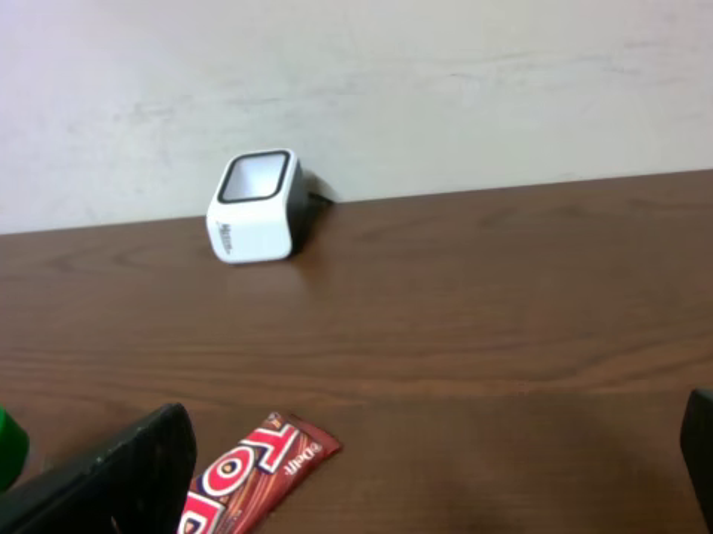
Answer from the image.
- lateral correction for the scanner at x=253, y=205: Left
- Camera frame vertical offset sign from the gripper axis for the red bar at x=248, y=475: Down
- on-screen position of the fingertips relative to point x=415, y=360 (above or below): Below
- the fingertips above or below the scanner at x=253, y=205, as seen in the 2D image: Below
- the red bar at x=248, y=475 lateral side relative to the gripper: Left
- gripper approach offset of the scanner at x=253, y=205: 38.7 cm
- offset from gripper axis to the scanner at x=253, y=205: Left 17.8 cm, then down 7.3 cm
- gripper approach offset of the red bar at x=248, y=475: 11.7 cm
